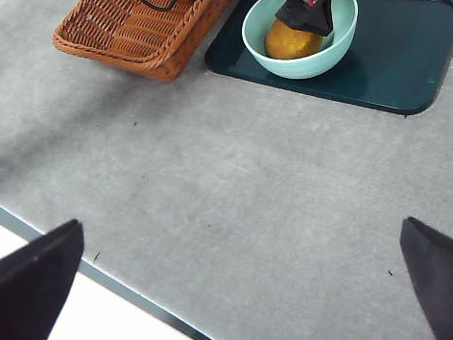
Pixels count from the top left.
Q1. Report the horizontal and vertical correction that brings the gripper in line with the bowl at (345, 18). I need it in inches. Tell me briefly.
A1. About 4.2 inches right and 0.6 inches up.

Q2. Measure the gap from the fingertips to the golden fruit at (289, 44). I need it in inches. Tell me briefly.
A2. Looks like 13.8 inches.

Q3. Relative to the hand, does the plate at (408, 44) fall on the left or right? Tell me briefly.
A3. Right, no doubt.

